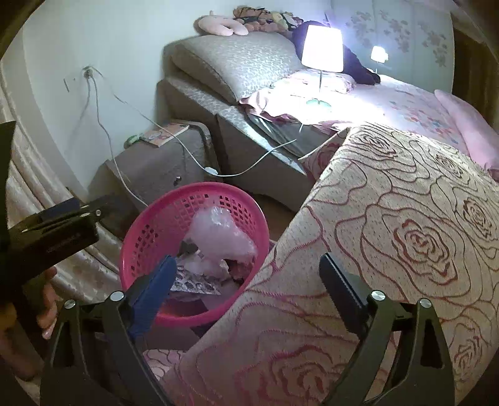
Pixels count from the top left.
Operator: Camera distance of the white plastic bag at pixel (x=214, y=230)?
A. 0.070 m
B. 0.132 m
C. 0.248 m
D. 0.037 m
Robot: C. 0.248 m
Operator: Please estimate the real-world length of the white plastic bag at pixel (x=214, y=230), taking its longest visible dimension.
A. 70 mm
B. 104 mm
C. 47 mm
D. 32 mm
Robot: B. 104 mm
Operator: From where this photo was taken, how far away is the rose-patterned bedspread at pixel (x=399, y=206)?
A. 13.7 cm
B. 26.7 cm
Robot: A. 13.7 cm
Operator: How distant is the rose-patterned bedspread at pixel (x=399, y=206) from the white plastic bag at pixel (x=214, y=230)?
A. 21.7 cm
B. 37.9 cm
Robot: A. 21.7 cm
